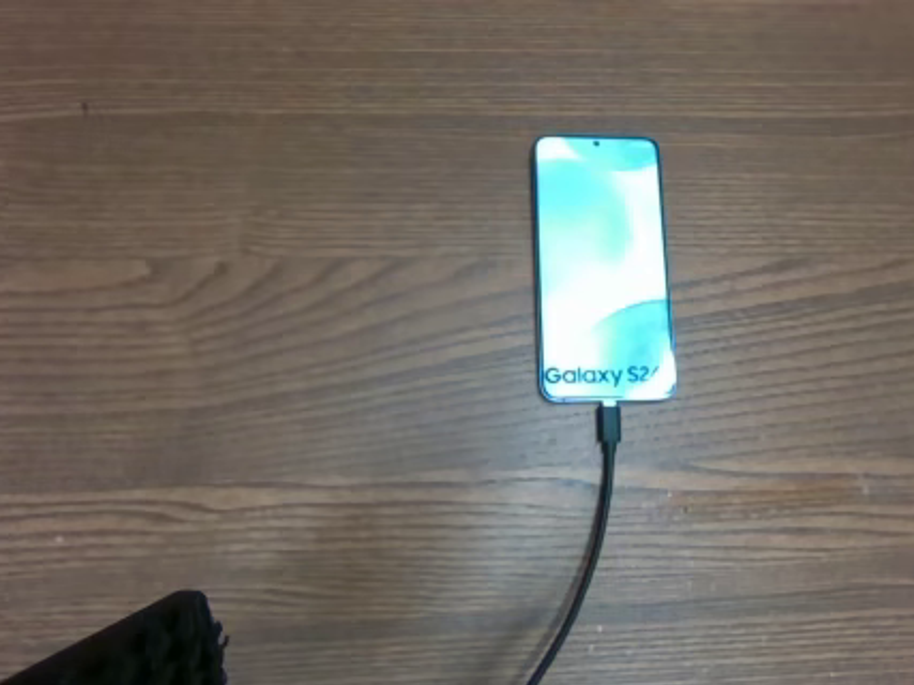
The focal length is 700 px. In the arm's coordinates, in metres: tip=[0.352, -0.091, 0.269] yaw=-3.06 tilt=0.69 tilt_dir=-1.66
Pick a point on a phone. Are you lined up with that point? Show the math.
Phone: at (606, 339)
Where the gripper would land if it went straight down: (482, 567)
Gap right in the image ≈ 0.064 m
Gap up in the image ≈ 0.123 m
Image right, in the arm's axes = (cos(yaw), sin(yaw)) = (cos(-3.06), sin(-3.06)) = (-0.997, -0.082)
Image up, in the arm's axes = (-sin(yaw), cos(yaw)) = (0.082, -0.997)
Move = gap right × image right + gap up × image up = 0.064 × (-0.997, -0.082) + 0.123 × (0.082, -0.997) = (-0.054, -0.128) m
New position = tip + move = (0.352, -0.091) + (-0.054, -0.128) = (0.298, -0.219) m
Distance to move = √((-0.054)² + (-0.128)²) = 0.139 m
Lined up (within 0.02 m)? 0.139 ≥ 0.02, so no
